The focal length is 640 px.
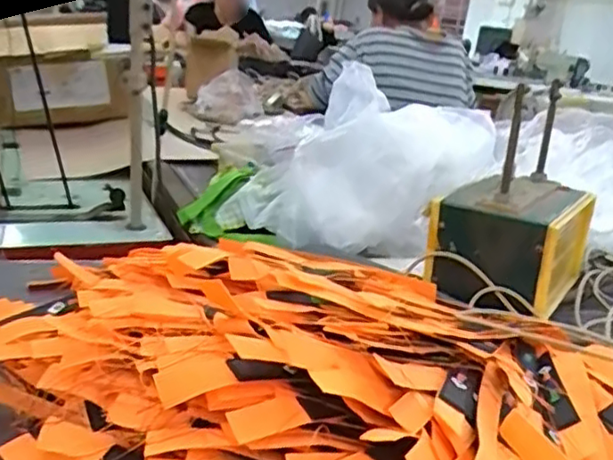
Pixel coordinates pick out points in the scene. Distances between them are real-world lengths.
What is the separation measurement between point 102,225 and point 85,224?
2.5 cm

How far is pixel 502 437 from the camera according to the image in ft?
1.321

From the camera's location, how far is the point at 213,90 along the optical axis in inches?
63.57

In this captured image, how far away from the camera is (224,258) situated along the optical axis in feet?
1.577

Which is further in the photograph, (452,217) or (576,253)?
(576,253)

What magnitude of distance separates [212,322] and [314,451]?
105 millimetres

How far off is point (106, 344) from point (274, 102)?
5.473 feet

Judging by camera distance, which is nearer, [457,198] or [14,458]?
[14,458]

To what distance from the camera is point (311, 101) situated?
1.941m

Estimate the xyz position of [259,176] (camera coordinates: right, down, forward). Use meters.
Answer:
(-0.064, -0.073, 0.877)

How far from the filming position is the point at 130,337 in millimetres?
404

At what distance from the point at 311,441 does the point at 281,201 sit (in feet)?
1.668

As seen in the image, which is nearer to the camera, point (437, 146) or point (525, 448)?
point (525, 448)

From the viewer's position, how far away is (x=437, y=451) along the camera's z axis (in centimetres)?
34.8

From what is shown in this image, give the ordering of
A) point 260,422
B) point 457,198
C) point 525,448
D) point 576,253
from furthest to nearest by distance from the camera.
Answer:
point 576,253 > point 457,198 > point 525,448 > point 260,422

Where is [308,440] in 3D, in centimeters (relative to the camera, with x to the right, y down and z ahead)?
(0.1, 11.4, 34.5)

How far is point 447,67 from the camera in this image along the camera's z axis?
6.144ft

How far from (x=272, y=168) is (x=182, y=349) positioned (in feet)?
1.703

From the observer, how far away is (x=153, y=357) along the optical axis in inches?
15.02

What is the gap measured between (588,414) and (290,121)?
88.4cm

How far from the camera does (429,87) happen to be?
5.983ft

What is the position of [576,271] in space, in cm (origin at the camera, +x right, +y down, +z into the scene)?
(31.8, 4.9, 75.3)

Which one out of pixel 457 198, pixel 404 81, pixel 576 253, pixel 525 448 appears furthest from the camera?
pixel 404 81
